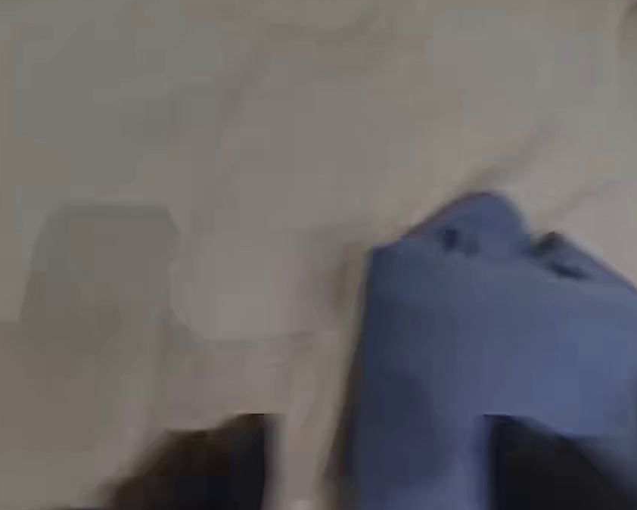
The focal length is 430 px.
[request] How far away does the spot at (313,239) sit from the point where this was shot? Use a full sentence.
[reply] The spot at (313,239) lies at roughly 7.1 in from the camera.
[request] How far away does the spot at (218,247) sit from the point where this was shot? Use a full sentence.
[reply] The spot at (218,247) lies at roughly 6.3 in from the camera.
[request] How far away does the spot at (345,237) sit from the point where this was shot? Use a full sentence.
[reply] The spot at (345,237) lies at roughly 7.3 in from the camera.
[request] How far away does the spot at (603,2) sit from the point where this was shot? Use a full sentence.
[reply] The spot at (603,2) lies at roughly 18.9 in from the camera.
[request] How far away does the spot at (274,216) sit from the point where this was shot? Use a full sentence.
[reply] The spot at (274,216) lies at roughly 6.9 in from the camera.
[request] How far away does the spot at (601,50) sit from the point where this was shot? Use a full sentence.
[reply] The spot at (601,50) lies at roughly 15.7 in from the camera.
